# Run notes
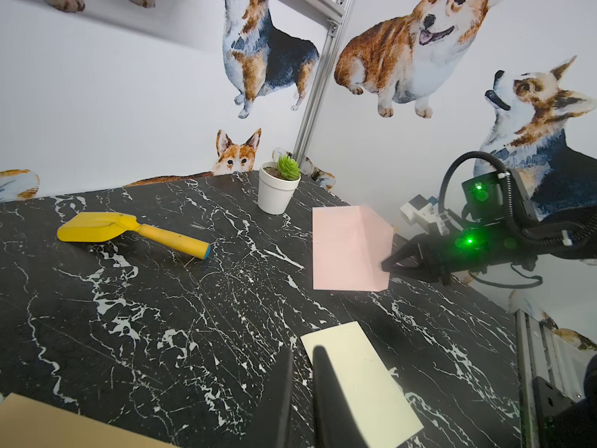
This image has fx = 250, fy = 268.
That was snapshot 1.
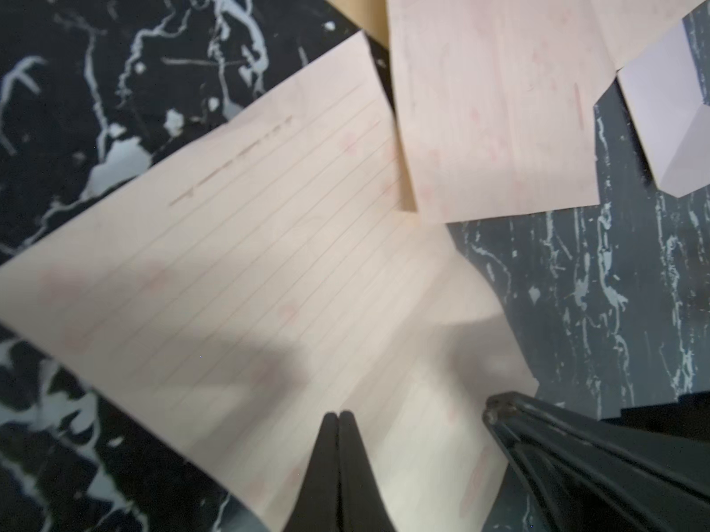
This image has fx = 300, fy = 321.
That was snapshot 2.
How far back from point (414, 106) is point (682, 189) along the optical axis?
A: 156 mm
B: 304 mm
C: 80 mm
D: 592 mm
A
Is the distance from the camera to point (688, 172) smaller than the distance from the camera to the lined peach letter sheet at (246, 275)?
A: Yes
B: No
B
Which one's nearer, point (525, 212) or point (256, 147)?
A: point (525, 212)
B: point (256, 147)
B
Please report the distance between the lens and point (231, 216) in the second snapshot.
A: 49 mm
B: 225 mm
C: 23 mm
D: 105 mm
D
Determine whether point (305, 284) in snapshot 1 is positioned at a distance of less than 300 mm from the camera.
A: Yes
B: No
B
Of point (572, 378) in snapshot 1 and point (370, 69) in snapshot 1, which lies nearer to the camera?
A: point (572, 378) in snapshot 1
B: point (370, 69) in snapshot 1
A
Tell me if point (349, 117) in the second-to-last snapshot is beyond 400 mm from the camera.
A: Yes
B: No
A
